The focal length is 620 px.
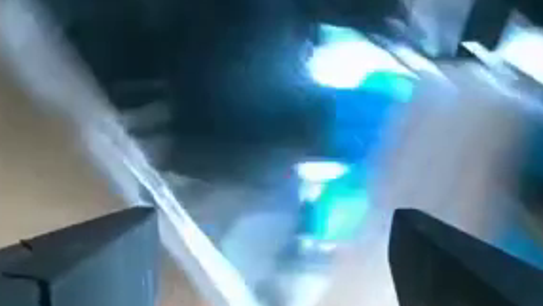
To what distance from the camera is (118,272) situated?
0.08m

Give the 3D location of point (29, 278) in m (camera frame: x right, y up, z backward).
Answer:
(-0.026, -0.013, -0.063)

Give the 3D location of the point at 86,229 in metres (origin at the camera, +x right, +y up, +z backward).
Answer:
(-0.027, -0.011, -0.088)

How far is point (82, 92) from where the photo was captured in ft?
0.38

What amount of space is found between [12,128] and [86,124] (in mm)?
16

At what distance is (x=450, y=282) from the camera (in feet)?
0.28

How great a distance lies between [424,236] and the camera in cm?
9.4

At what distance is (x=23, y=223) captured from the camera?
114 mm

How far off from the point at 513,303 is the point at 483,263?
0.039ft

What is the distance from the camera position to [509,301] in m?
0.07

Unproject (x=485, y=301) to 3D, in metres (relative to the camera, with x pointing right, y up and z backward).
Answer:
(0.026, -0.018, -0.077)

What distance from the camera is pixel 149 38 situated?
118 millimetres

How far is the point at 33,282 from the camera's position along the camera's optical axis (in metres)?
0.06

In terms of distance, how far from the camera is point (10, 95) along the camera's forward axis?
103mm

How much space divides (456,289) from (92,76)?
0.242 ft
